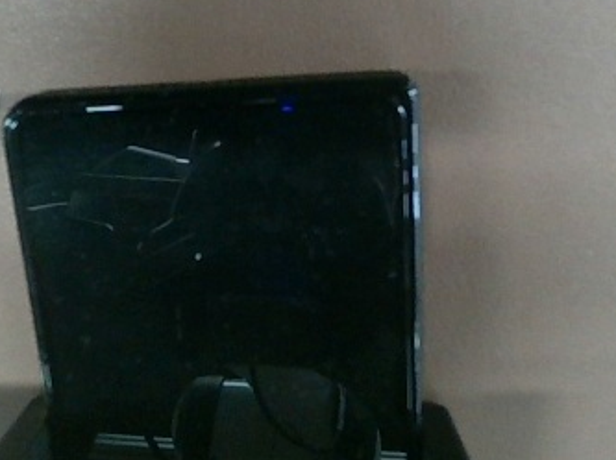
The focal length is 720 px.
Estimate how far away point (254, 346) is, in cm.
12.7
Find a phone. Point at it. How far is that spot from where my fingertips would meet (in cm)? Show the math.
Where the fingertips would meet: pixel (246, 431), depth ≈ 16.4 cm
Phone: pixel (217, 228), depth ≈ 12.2 cm
Forward = object depth − fingertip depth = 12.2 − 16.4 = -4.2 cm
Right of the fingertips ≈ -0.2 cm
Down from the fingertips ≈ -5.0 cm
Straight-line distance = √(forward² + right² + down²) = √((-4.2)² + (-0.2)² + (-5.0)²) = 6.5 cm
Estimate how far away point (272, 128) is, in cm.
11.8
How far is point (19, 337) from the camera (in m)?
0.14
